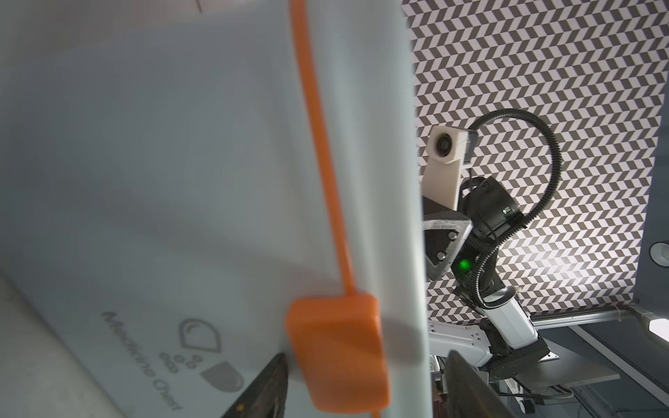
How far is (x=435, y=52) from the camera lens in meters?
0.588

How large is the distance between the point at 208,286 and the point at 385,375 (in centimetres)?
7.2

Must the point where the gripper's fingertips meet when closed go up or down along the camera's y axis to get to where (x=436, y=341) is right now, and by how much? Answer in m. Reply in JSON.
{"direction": "down", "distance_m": 0.156}

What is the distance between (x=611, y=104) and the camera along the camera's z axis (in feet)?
1.922

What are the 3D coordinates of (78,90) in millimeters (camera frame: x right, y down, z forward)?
(-73, -33, 63)

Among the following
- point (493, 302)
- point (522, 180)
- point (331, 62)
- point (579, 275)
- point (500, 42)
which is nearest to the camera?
point (331, 62)

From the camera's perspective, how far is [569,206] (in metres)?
0.663

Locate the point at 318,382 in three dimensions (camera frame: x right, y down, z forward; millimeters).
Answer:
(-13, 57, 88)

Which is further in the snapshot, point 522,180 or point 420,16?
point 522,180

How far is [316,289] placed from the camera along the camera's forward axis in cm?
8.5

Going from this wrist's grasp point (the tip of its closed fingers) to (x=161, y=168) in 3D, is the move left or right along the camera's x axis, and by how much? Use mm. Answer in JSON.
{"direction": "left", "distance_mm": 56}

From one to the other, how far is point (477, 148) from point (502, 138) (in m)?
0.063

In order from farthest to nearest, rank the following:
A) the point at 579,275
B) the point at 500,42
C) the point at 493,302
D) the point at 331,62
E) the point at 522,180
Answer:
the point at 579,275
the point at 522,180
the point at 500,42
the point at 493,302
the point at 331,62

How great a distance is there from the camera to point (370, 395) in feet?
0.293

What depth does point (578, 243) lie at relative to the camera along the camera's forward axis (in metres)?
0.681

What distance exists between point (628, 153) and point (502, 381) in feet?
2.141

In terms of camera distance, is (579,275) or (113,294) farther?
(579,275)

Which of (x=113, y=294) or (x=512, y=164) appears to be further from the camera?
(x=512, y=164)

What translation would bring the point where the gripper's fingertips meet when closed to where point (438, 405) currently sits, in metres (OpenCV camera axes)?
(0.109, 0.167, 0.200)

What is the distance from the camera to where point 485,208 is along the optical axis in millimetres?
294

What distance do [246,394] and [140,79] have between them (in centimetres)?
8.5

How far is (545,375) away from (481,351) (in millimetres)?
133

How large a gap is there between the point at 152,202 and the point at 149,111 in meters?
0.026

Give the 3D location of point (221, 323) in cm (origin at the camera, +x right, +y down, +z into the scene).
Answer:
(-5.1, 3.7, 9.1)

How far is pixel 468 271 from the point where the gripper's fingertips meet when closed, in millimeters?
277

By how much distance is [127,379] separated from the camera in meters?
0.103

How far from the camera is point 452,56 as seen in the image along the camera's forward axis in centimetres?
58.7
